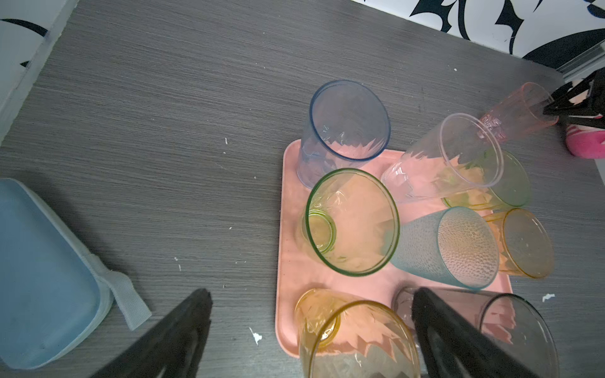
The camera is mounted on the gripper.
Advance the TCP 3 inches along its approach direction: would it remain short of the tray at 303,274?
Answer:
yes
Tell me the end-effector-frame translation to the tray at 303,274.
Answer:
0.3 inches to the left; 5.7 inches down; 5.5 inches forward
